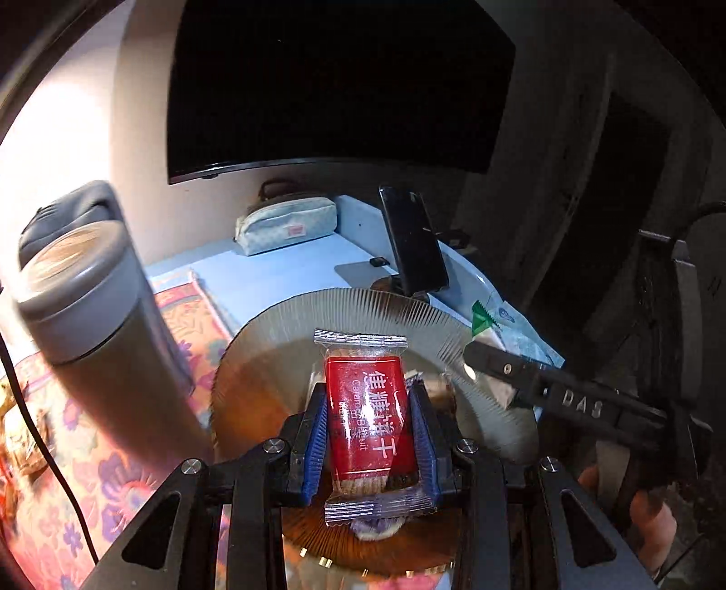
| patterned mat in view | Yes |
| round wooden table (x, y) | No round wooden table visible |
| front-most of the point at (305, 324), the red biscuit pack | red biscuit pack |
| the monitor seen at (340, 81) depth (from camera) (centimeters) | 32.1 |
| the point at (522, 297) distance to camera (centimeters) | 151.8 |
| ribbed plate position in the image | (363, 312) |
